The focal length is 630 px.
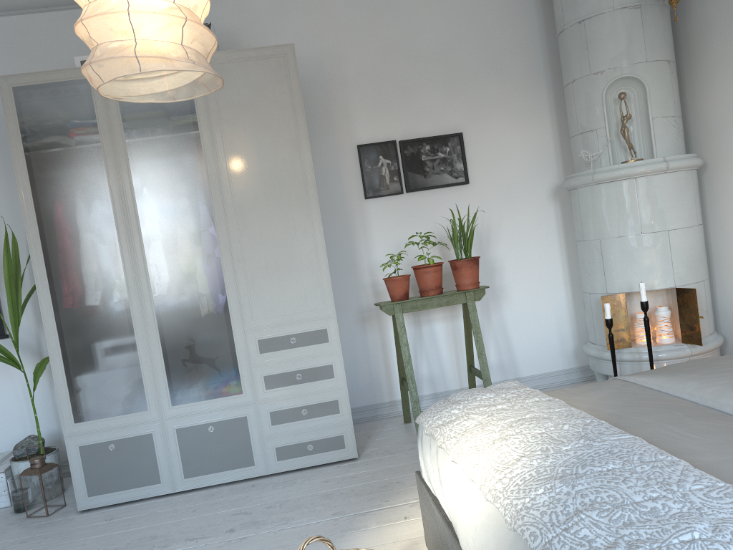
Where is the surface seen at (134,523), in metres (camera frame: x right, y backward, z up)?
(-1.07, -2.94, -1.10)

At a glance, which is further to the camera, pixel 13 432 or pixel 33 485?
pixel 13 432

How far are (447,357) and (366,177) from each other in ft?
4.19

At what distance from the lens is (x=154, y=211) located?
566cm

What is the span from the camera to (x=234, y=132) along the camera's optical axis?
3195mm

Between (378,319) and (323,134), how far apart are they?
1.22 m

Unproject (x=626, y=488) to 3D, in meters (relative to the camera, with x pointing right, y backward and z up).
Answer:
(0.48, -1.17, -0.37)

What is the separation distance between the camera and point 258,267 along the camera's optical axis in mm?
3245

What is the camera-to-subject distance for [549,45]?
415 centimetres

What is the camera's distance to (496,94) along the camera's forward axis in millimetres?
4118

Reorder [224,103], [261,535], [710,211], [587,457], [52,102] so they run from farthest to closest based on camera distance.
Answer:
[52,102]
[710,211]
[224,103]
[261,535]
[587,457]

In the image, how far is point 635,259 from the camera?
11.6 ft

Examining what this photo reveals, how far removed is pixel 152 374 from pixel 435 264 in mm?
1614

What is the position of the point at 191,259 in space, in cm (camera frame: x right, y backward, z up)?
(-152, -552, 24)

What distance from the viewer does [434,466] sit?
6.01ft

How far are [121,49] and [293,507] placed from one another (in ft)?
6.87

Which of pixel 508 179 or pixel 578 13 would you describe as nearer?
pixel 578 13

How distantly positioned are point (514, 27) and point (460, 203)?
119cm

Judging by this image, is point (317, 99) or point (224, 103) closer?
point (224, 103)

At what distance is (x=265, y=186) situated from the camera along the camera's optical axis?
10.6ft

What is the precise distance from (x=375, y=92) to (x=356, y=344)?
5.27ft

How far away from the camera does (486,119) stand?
411 cm

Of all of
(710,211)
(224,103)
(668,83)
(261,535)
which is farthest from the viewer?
(710,211)
